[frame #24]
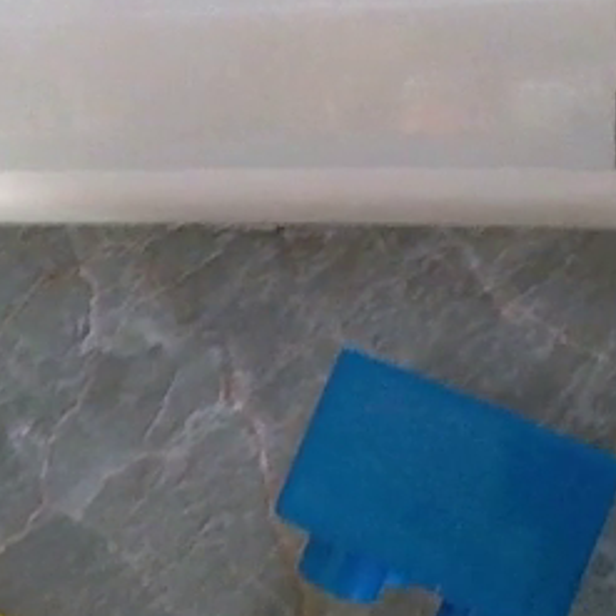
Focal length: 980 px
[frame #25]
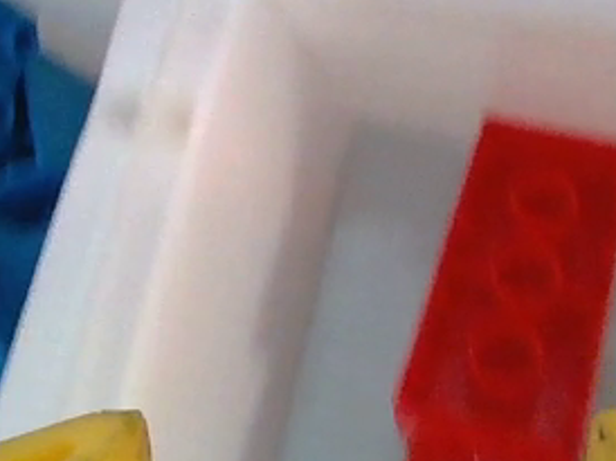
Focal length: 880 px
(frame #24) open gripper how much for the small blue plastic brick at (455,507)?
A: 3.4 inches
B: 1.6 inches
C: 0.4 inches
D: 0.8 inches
D
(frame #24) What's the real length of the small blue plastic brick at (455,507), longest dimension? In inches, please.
1.2 inches
